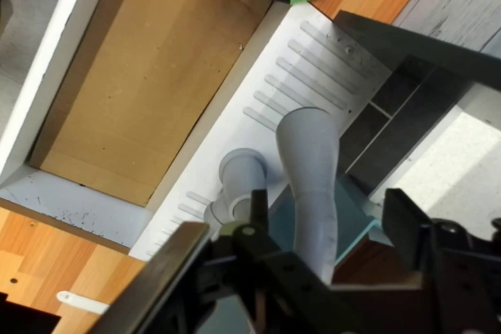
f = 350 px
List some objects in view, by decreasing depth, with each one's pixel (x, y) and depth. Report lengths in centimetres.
wooden board: [141, 73]; 39.2 cm
white slotted panel: [307, 61]; 31.5 cm

